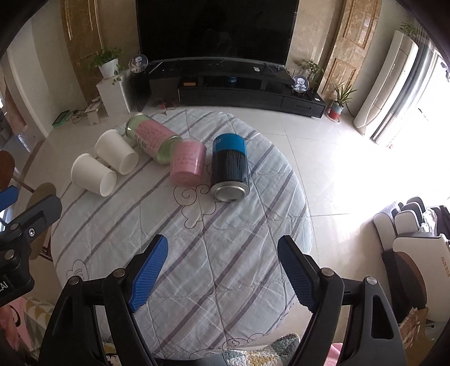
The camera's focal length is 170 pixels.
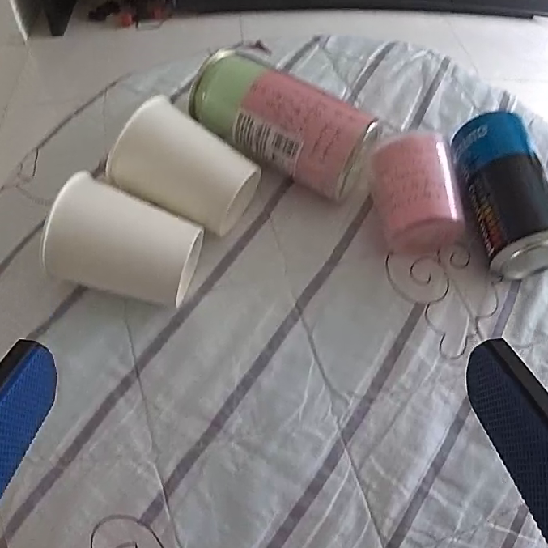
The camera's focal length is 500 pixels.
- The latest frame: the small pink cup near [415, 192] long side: 84 millimeters
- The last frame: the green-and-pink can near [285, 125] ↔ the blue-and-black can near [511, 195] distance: 161 millimeters
